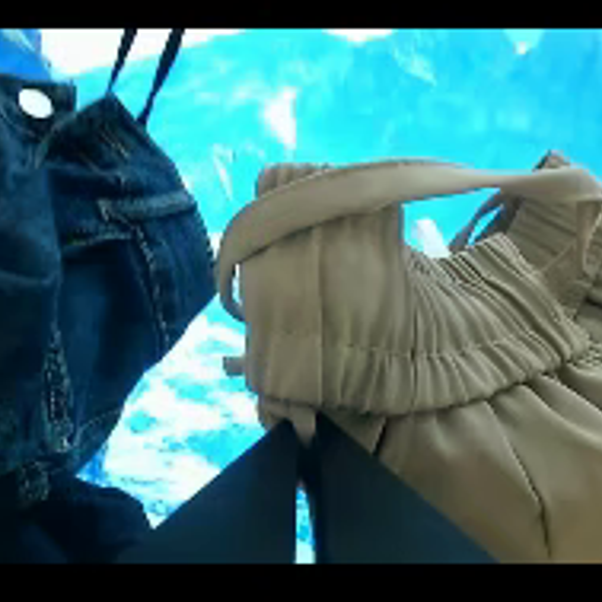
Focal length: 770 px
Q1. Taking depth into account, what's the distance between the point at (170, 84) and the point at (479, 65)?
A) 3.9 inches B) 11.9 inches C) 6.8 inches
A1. C) 6.8 inches

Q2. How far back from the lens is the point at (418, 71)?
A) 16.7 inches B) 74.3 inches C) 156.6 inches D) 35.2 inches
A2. A) 16.7 inches

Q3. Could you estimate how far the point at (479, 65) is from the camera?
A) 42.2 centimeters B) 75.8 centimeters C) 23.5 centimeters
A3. A) 42.2 centimeters

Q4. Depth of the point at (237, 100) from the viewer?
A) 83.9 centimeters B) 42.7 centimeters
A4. B) 42.7 centimeters

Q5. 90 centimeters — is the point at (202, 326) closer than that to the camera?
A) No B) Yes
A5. B) Yes

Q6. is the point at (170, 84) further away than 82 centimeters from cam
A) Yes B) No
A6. B) No

